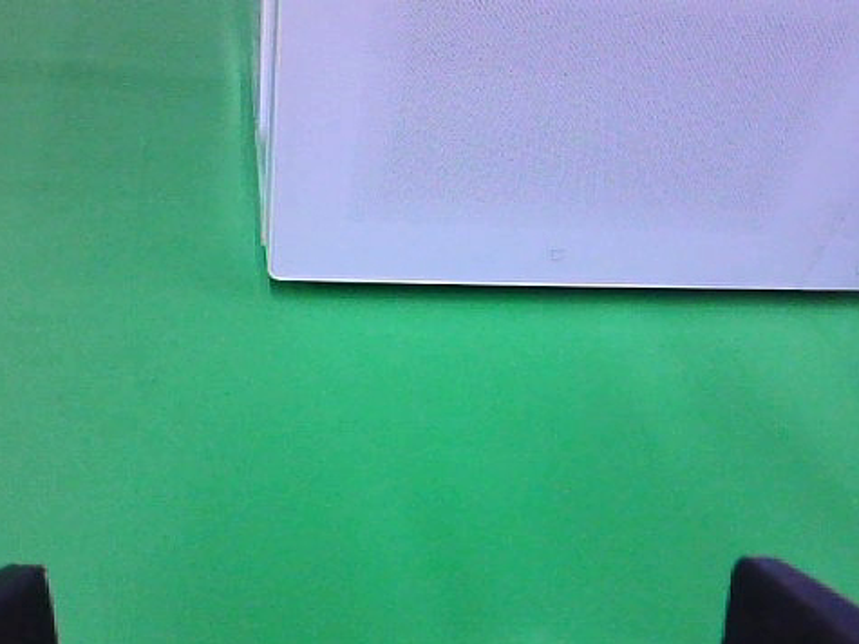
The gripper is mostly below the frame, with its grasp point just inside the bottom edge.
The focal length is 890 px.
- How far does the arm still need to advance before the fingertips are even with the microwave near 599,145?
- Roughly 36.2 centimeters
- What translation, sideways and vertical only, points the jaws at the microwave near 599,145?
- 10.8 centimeters to the right, 3.0 centimeters up
